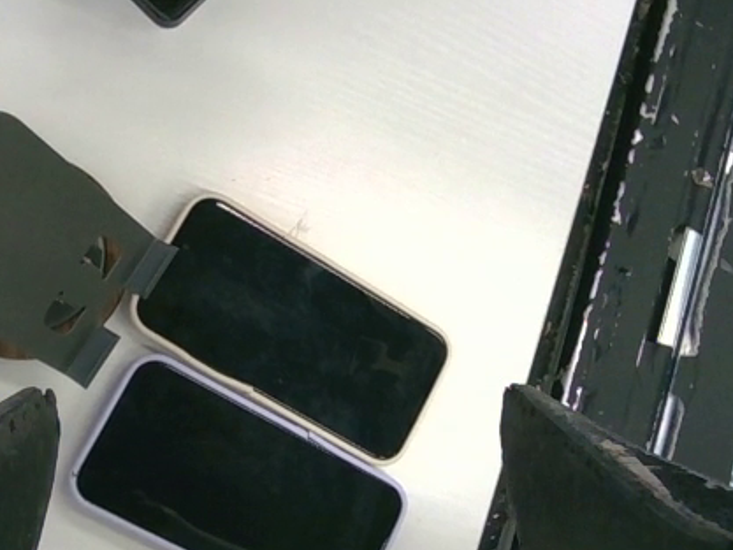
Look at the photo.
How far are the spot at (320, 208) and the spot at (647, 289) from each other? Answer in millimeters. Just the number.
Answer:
193
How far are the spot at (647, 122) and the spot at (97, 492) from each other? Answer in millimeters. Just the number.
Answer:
357
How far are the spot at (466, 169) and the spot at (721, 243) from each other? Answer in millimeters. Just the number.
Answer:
161
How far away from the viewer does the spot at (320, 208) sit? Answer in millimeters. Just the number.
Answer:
380
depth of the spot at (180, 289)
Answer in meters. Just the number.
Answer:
0.341
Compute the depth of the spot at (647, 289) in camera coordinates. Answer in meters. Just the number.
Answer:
0.441
